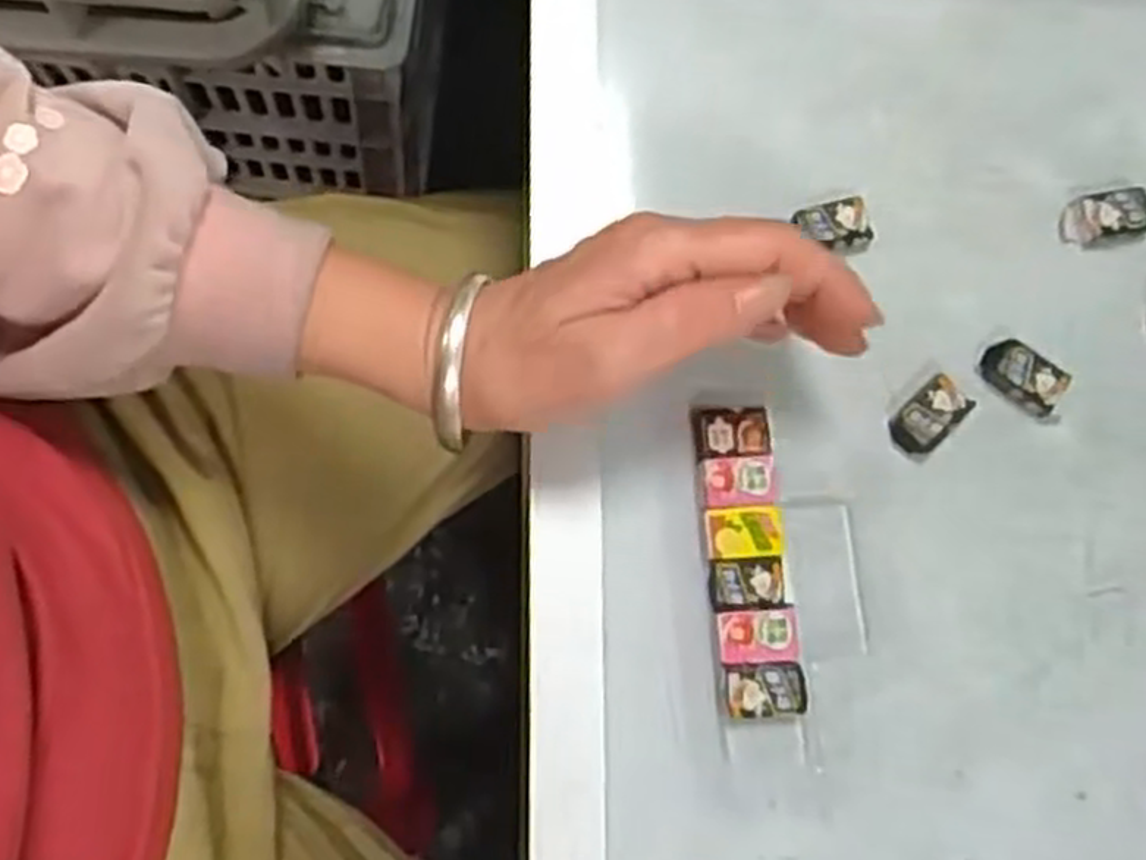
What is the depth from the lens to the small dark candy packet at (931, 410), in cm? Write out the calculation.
Edges: (958, 386), (897, 447)
Real size across the line of sight ≈ 3.0 cm
Apparent size = √((958 − 897)² + (447 − 386)²) = 86 px
Focal length ≈ 1110 px
Distance from the camera = focal length × real size / apparent size = 1110 × 3.0 / 86 = 38.7 cm
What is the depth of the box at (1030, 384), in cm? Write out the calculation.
Edges: (985, 349), (1059, 401)
Real size across the line of sight ≈ 3.2 cm
Apparent size = √((1059 − 985)² + (401 − 349)²) = 90 px
Distance from the camera = focal length × real size / apparent size = 1110 × 3.2 / 90 = 39.5 cm
